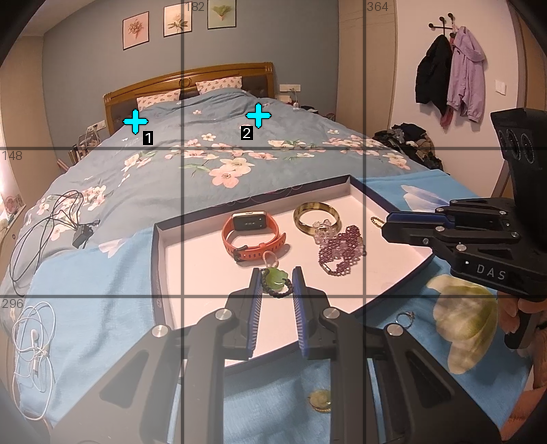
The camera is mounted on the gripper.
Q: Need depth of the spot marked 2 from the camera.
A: 1184 millimetres or so.
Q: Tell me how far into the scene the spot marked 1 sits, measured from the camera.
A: Somewhere near 1303 millimetres.
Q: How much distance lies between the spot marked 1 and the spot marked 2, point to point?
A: Roughly 1064 millimetres in a straight line.
